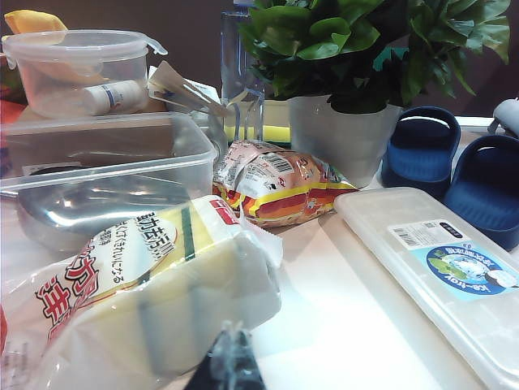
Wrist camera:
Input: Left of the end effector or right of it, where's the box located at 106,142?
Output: Left.
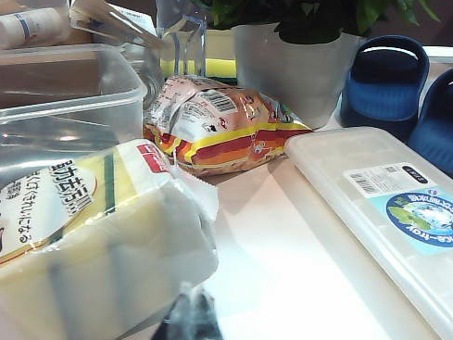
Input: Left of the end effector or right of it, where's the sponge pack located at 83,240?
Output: Left.
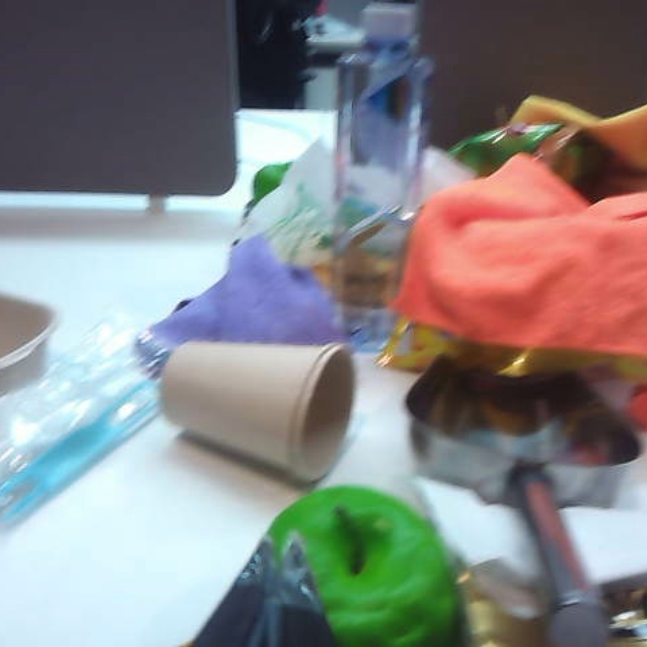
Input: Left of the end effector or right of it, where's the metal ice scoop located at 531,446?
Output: Right.
